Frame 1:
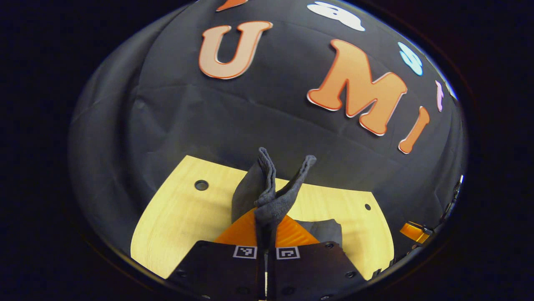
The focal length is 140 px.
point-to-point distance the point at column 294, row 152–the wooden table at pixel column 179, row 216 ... 558 mm.
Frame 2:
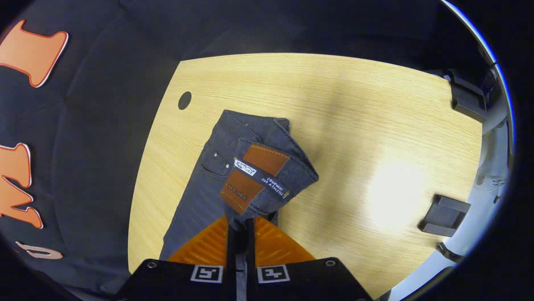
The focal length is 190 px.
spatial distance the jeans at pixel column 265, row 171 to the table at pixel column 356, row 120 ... 186 mm.
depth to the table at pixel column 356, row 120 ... 247 mm.
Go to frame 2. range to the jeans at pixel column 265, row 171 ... 139 mm.
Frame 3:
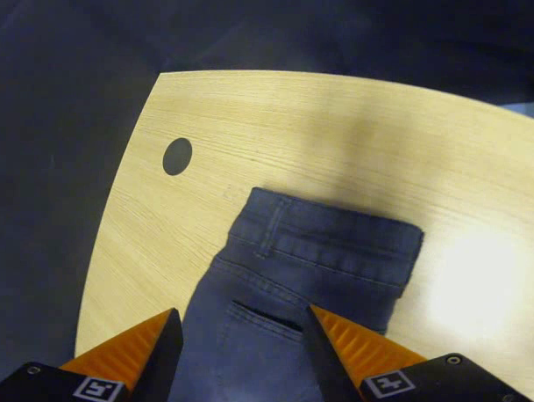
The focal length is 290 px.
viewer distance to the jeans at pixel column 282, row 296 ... 244 mm.
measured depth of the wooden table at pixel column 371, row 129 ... 259 mm.
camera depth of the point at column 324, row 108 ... 284 mm.
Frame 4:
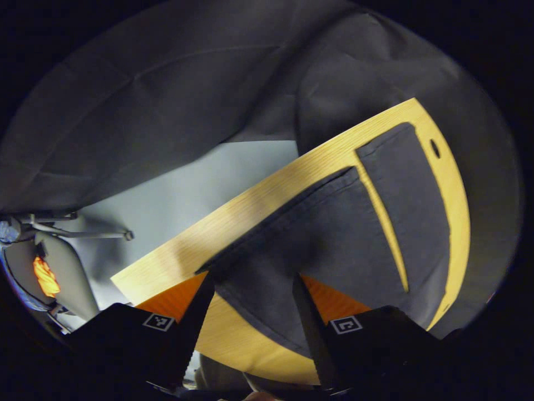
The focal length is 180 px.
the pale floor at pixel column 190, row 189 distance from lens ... 973 mm.
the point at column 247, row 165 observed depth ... 1035 mm.
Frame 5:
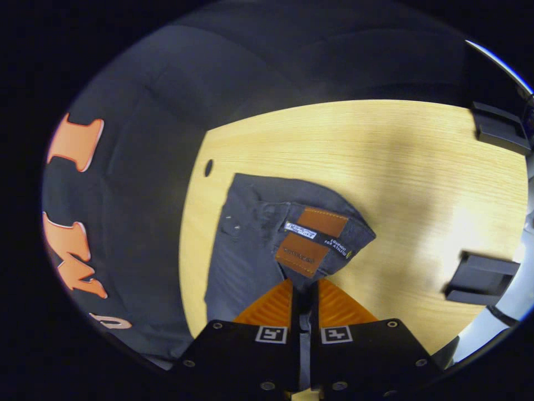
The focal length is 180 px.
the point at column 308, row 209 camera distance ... 145 mm.
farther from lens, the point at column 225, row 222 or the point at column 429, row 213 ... The point at column 225, row 222.
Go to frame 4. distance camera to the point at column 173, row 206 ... 950 mm.
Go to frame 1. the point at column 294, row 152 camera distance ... 592 mm.
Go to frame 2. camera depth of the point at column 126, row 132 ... 393 mm.
